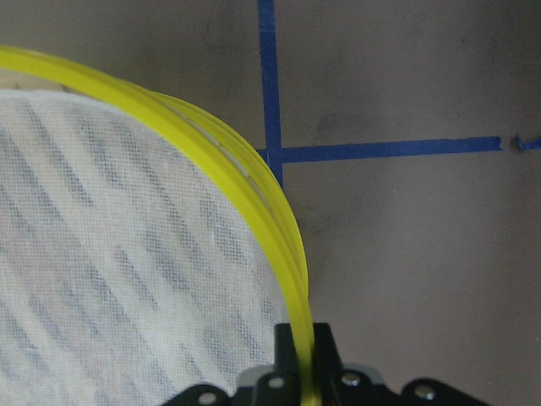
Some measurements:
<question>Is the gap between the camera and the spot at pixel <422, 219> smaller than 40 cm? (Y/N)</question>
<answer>Y.</answer>
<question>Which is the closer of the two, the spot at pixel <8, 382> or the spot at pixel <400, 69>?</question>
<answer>The spot at pixel <8, 382>.</answer>
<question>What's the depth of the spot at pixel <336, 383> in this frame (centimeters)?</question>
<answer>11.2 cm.</answer>
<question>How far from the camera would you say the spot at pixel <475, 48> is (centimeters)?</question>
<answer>25.0 cm.</answer>
